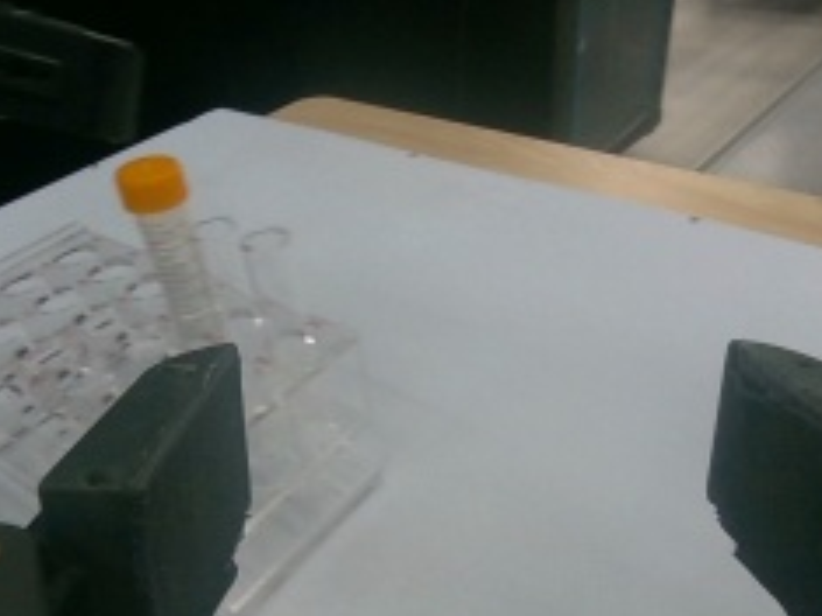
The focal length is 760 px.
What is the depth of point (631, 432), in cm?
30.6
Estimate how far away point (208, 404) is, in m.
0.09
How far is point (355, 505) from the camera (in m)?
0.29
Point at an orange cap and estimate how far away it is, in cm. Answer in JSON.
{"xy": [152, 176], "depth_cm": 23.5}
